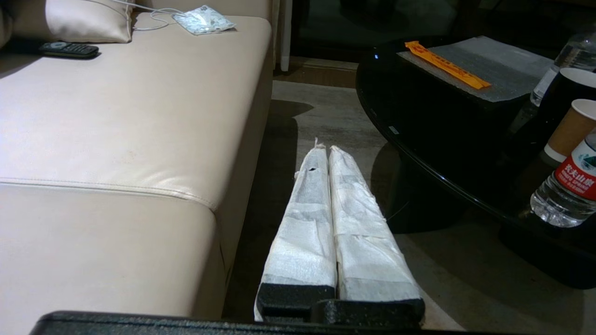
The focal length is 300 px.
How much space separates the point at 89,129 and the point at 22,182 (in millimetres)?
127

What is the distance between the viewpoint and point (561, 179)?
398mm

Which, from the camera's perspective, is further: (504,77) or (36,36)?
(504,77)

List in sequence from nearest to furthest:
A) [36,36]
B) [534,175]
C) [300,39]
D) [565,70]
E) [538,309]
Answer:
1. [534,175]
2. [565,70]
3. [36,36]
4. [538,309]
5. [300,39]

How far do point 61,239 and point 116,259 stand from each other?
78 millimetres

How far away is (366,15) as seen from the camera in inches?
66.55

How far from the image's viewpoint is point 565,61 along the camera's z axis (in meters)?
0.634

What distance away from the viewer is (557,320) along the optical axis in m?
0.778

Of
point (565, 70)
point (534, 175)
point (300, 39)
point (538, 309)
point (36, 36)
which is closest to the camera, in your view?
point (534, 175)

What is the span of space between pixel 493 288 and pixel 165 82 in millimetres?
989

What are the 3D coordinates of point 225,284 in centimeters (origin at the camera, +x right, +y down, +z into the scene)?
(-12.6, 19.5, 52.7)

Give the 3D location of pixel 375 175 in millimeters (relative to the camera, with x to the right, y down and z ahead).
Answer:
(297, 9, 1129)

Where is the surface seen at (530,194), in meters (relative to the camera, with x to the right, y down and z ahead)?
(0.375, 0.033, 0.476)

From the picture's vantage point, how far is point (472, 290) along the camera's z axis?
0.820m

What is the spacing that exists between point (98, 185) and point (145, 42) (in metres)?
0.494

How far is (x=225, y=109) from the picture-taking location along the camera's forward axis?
586mm

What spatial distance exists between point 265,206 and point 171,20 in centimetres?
62.9

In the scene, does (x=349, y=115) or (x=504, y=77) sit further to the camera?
(x=349, y=115)

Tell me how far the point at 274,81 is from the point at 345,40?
53.2cm

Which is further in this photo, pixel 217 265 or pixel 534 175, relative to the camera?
pixel 534 175

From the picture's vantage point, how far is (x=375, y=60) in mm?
829

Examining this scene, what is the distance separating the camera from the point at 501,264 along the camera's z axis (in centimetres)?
88.6

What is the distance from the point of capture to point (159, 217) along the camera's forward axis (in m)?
0.394
